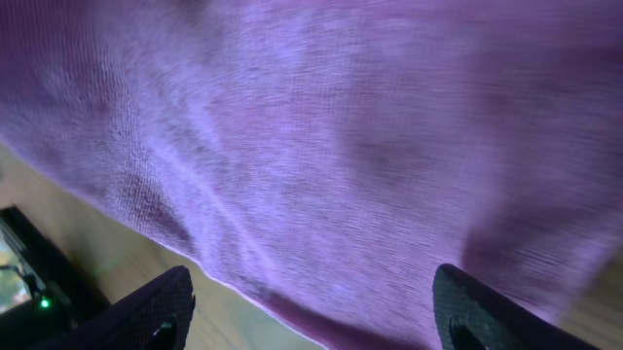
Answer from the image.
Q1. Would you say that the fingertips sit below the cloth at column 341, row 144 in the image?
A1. yes

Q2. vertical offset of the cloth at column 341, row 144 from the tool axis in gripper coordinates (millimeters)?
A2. up by 33 mm

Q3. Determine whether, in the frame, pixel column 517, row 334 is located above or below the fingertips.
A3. below

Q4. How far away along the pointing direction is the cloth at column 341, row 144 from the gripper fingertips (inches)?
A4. around 1.5 in

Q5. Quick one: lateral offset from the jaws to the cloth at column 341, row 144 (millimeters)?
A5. right by 12 mm

